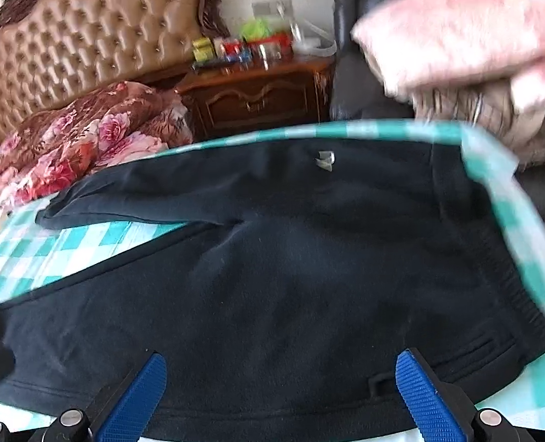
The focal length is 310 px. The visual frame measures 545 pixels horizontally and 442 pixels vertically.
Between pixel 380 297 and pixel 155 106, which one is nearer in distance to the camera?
pixel 380 297

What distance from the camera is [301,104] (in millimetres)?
1104

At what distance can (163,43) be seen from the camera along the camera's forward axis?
128.2cm

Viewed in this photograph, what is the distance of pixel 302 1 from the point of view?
46.23 inches

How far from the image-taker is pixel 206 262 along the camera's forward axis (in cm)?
35.6

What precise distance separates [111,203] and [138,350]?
30.0 centimetres

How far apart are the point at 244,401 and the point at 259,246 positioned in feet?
0.546

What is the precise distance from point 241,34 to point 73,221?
1119 mm

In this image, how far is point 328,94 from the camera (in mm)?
1070

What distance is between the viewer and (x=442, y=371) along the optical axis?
199mm

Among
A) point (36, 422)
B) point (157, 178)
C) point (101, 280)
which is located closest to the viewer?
point (36, 422)

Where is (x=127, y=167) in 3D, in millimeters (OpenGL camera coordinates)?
(-309, 123, -617)

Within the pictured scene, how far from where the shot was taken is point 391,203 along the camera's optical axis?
32.9cm

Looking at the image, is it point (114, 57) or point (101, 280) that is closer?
point (101, 280)

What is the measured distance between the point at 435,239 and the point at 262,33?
124.4cm

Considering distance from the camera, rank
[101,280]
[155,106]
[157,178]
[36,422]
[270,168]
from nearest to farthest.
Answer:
[36,422], [101,280], [270,168], [157,178], [155,106]

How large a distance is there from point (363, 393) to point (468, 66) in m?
0.664

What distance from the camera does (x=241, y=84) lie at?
1.067 meters

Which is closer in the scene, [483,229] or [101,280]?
[483,229]

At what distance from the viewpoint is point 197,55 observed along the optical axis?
4.086 ft

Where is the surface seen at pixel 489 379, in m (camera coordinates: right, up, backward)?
(0.177, -0.121, -0.183)

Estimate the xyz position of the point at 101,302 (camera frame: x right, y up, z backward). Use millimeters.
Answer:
(-225, -98, -354)
